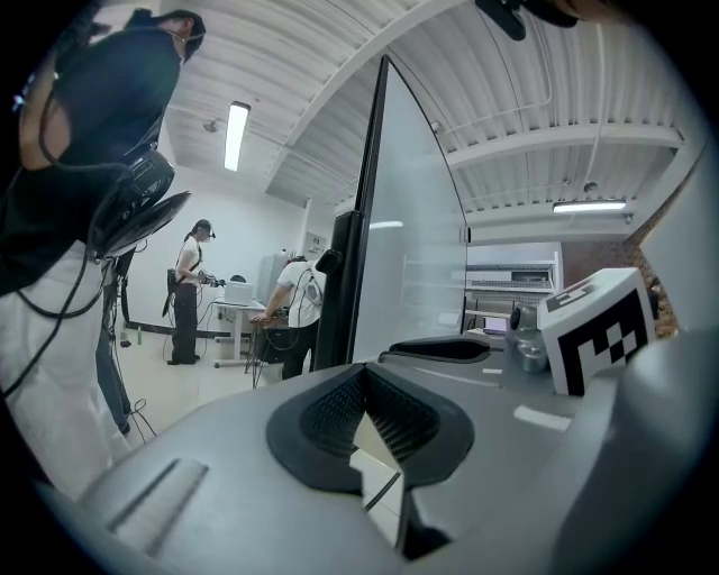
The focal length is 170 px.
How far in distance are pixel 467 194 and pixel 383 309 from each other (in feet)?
10.53

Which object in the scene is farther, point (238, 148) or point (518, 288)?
point (518, 288)

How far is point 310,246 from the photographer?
3.24 m

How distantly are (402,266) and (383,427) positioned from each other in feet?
0.78

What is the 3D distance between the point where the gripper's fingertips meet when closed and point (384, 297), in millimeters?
137

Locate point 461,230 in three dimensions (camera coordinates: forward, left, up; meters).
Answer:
(0.918, -0.615, 0.332)

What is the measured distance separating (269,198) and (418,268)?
11.471 ft

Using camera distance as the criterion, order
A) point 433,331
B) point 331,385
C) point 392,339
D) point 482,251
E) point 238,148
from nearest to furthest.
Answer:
point 331,385, point 392,339, point 433,331, point 238,148, point 482,251

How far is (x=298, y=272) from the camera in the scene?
1.33m

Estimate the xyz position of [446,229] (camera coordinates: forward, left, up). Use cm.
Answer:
(57.4, -32.0, 20.6)

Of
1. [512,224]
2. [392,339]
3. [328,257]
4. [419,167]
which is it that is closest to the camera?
[328,257]

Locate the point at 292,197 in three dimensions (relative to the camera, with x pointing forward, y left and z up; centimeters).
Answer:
(308.2, 137.3, 179.1)

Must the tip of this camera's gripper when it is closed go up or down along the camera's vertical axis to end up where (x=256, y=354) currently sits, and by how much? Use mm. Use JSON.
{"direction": "down", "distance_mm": 838}

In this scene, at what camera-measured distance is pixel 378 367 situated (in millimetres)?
97

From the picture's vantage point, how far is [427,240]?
1.271 ft

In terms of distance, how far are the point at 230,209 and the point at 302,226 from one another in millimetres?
1376

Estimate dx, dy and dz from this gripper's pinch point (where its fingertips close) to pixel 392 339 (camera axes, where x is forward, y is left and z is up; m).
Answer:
(0.156, -0.045, -0.036)

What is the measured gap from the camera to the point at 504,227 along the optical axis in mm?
2552

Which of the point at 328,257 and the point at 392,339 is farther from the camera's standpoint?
the point at 392,339

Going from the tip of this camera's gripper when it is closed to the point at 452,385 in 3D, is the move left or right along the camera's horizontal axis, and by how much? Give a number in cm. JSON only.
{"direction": "right", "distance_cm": 3.8}

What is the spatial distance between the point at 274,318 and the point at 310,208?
252.4cm

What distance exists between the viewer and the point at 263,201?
274.5cm

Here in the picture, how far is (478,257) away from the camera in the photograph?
3.72m

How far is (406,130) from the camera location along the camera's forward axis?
0.29 m

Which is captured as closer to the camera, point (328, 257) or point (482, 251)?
point (328, 257)

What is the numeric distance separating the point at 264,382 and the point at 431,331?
6.283ft

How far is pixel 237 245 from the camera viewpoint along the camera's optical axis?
8.169ft
